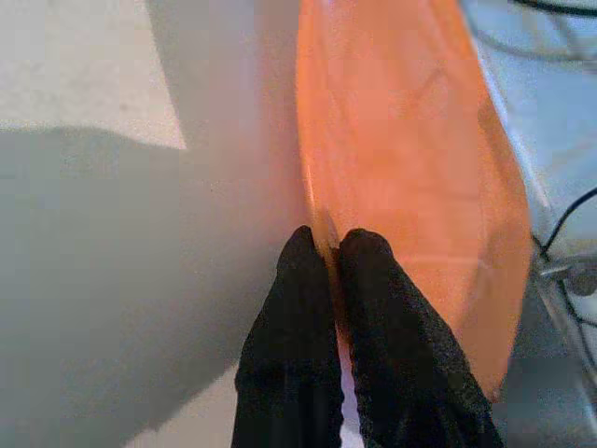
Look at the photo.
Along the viewing direction, how far away is point (93, 40)? A rough figure will do.
~87 mm
Depth-wise, which is further back, point (449, 61) or point (112, 278)?
point (449, 61)
which of point (162, 187) and point (269, 368) does the camera see from farther away
point (162, 187)
In the actual world, point (449, 61) is how far from point (56, 27)? A rough figure will do.
~185 mm
Which is closer: point (56, 27), point (243, 149)?
point (56, 27)
